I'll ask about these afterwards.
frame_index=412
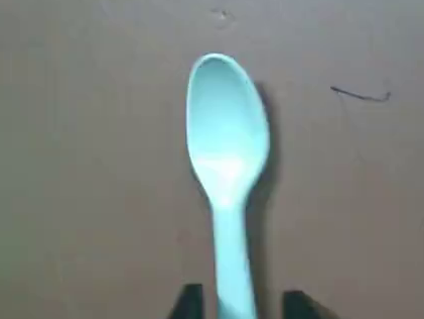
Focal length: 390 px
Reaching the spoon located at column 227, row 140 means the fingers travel 8 mm left, 65 mm up and 1 mm forward.
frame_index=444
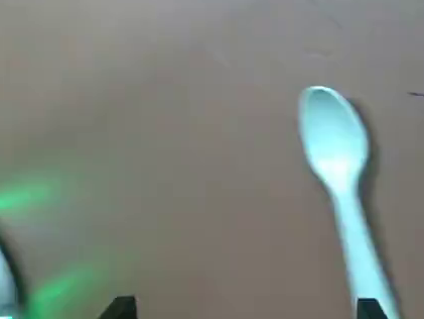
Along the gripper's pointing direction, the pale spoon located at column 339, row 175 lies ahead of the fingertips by 57 mm.
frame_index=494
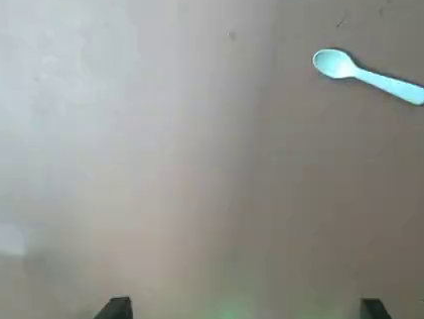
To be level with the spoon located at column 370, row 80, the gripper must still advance 365 mm.
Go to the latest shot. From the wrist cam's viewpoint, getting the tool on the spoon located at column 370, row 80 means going up.
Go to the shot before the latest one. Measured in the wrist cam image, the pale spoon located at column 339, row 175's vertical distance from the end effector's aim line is 44 mm up.
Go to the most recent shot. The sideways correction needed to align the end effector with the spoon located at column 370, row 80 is 136 mm right.
